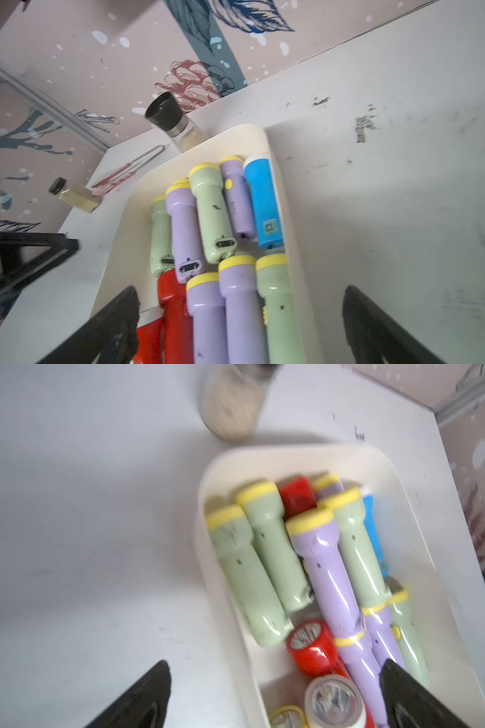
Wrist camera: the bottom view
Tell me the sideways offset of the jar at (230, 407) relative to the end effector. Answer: 0.043 m left
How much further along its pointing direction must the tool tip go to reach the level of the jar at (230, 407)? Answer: 0.186 m
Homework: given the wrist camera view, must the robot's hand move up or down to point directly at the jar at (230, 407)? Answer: up
